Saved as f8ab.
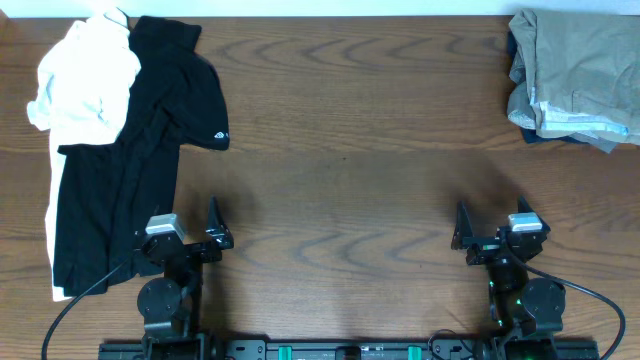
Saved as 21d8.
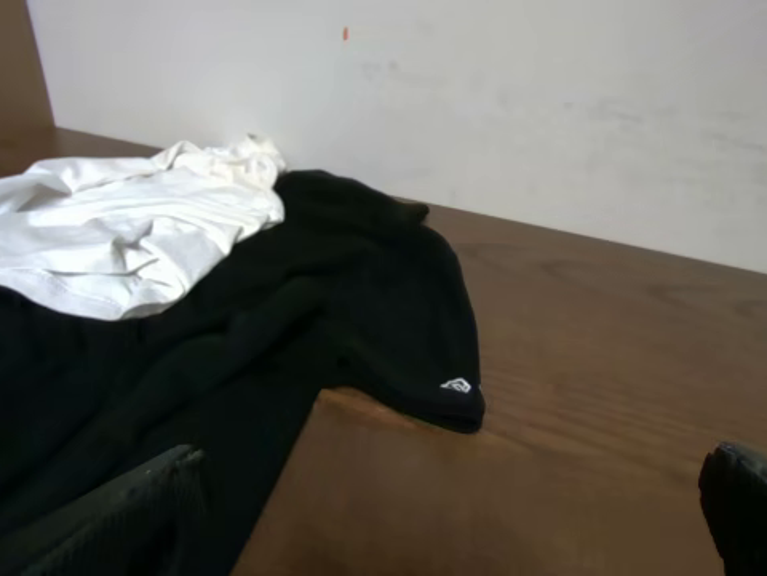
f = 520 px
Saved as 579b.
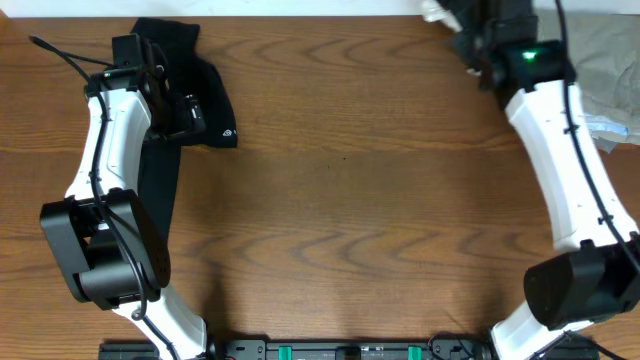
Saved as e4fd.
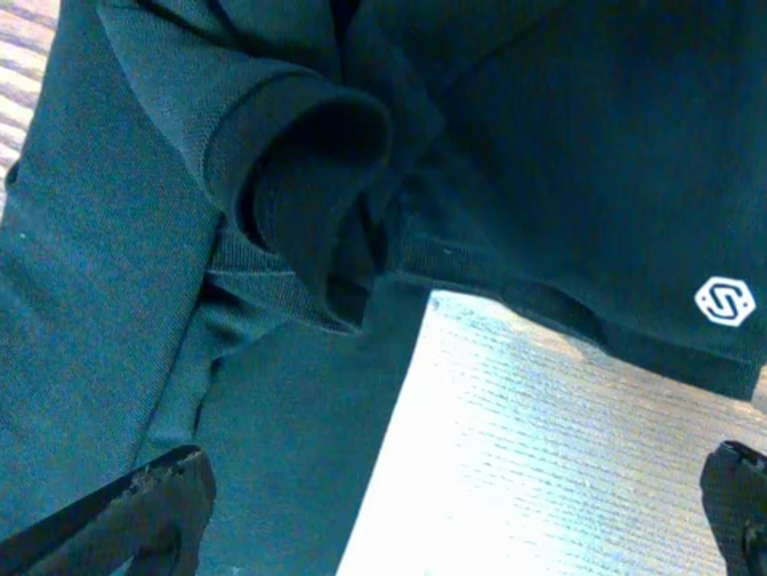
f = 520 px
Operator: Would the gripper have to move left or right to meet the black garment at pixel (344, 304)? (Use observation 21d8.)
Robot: left
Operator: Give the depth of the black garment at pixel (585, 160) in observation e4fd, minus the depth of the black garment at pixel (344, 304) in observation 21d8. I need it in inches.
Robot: -8.2 inches
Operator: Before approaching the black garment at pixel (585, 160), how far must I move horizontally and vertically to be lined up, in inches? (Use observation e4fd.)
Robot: right by 1.7 inches, up by 1.3 inches
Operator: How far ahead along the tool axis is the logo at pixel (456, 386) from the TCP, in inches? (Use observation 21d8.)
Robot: 8.1 inches
